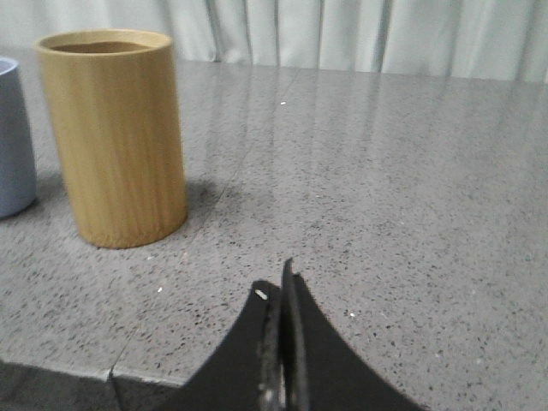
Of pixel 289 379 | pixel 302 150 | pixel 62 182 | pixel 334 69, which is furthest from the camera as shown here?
pixel 334 69

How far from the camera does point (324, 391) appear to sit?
6.5 cm

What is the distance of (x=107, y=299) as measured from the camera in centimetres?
25.1

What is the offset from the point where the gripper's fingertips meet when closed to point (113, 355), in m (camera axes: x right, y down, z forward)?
(-0.084, 0.050, 0.101)

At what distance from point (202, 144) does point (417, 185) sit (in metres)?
0.223

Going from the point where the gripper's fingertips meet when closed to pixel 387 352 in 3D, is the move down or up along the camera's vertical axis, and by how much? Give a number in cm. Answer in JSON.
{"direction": "down", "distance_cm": 4.9}

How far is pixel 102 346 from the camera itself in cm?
22.3

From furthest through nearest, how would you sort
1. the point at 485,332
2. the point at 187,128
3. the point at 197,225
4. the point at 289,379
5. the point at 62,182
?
the point at 187,128, the point at 62,182, the point at 197,225, the point at 485,332, the point at 289,379

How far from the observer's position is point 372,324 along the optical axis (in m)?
0.236

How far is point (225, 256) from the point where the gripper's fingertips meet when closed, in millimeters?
174

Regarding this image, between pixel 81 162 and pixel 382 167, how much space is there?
0.268m

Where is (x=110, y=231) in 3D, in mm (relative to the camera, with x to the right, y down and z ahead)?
(-108, 24, 285)

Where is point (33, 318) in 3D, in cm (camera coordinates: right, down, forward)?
(-13.4, 6.9, 23.9)

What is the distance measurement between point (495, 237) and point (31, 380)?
307 millimetres

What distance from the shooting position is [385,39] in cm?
71.4

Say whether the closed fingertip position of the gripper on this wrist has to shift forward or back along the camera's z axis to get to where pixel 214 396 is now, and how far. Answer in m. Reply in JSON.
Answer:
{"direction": "back", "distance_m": 0.052}

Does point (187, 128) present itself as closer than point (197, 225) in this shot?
No

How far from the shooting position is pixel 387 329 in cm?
23.4

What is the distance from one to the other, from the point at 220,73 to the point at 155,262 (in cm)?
49.3

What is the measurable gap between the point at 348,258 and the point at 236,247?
77 millimetres

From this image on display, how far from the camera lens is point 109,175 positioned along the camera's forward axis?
0.264 m

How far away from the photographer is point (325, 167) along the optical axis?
1.342 feet

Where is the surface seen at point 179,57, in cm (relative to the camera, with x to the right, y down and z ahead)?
(-17.3, -25.9, 79.7)

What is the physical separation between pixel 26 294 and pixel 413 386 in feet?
0.733

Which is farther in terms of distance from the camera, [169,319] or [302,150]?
[302,150]

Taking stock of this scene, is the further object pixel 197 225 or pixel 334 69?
pixel 334 69

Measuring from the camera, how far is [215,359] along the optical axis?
76 millimetres
